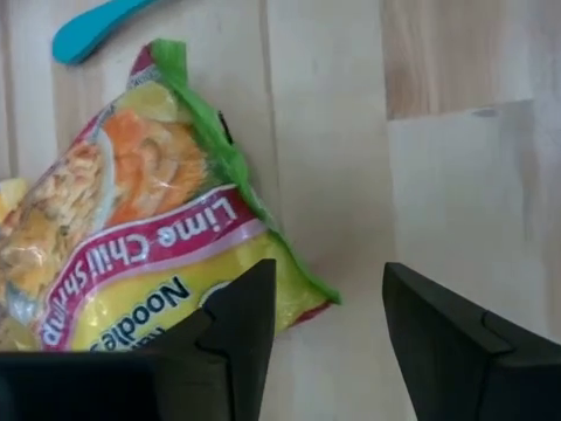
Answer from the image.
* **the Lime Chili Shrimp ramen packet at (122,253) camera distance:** 0.133m
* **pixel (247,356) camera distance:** 0.071m
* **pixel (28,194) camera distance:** 0.159m
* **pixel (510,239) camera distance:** 0.115m
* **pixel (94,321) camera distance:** 0.138m
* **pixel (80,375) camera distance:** 0.036m
